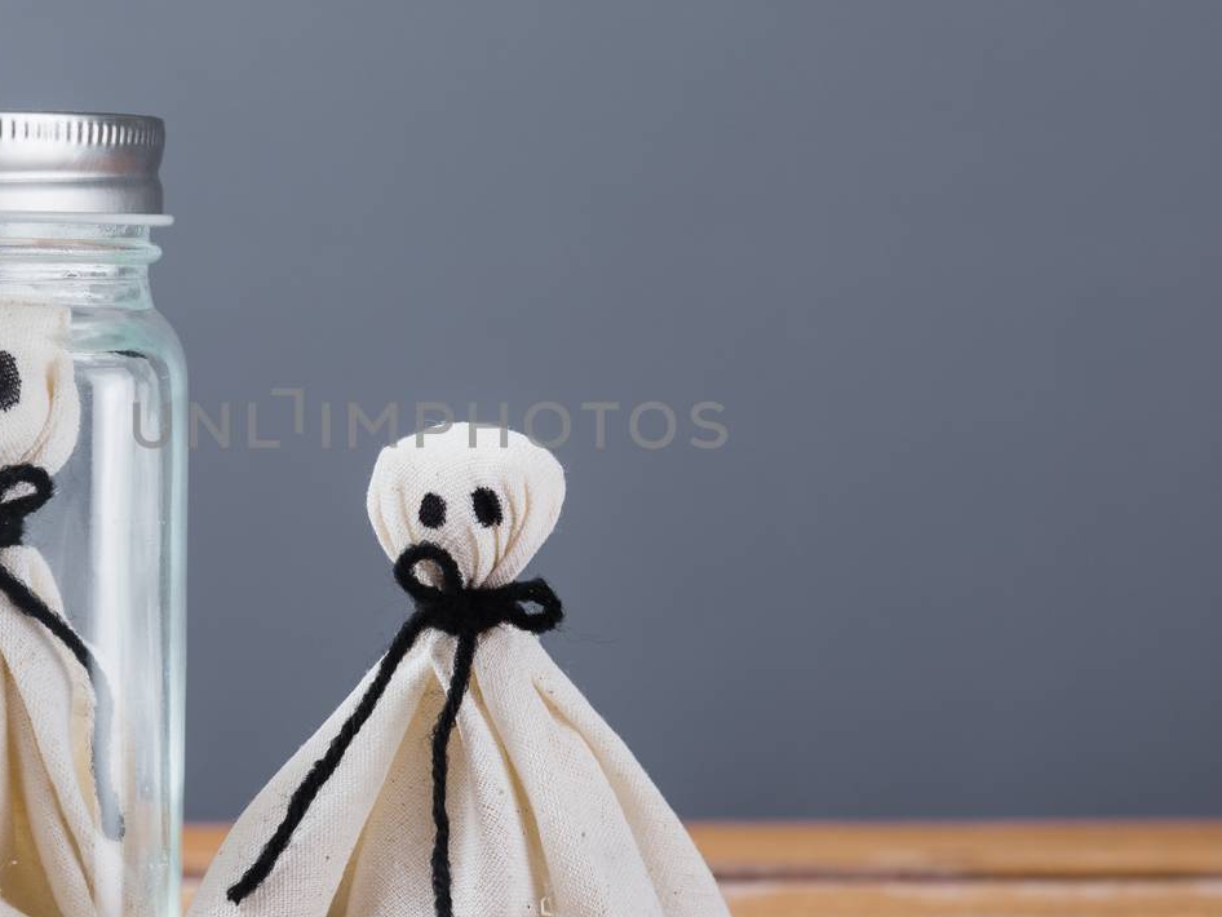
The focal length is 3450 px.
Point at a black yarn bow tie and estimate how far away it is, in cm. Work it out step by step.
Pixel: (465, 634)
Edges: (246, 898), (482, 588)
Span in the image = √((482 - 246)² + (898 - 588)²) = 390 px
Physical span ≈ 5.8 cm
Depth = focal length × physical span / span in the image = 3450 × 5.8 / 390 = 51.3 cm
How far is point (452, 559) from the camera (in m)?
0.509
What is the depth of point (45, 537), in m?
0.519
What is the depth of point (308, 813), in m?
0.511
